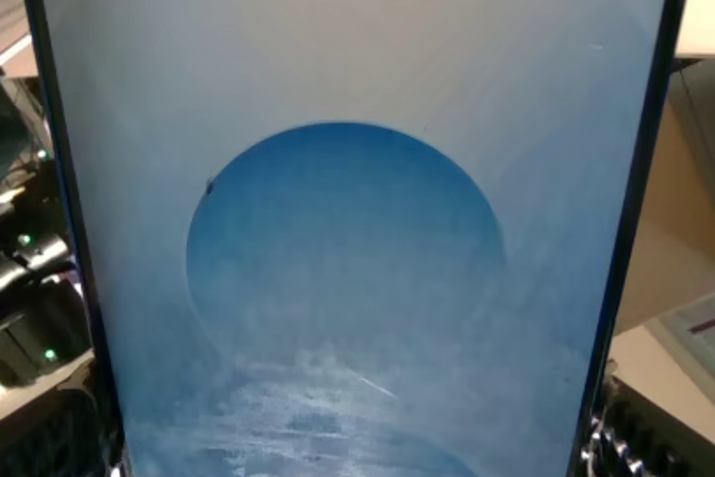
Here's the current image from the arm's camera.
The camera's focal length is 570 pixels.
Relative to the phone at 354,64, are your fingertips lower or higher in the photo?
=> lower
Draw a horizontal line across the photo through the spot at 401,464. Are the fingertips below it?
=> no
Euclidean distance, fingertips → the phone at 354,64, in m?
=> 0.056
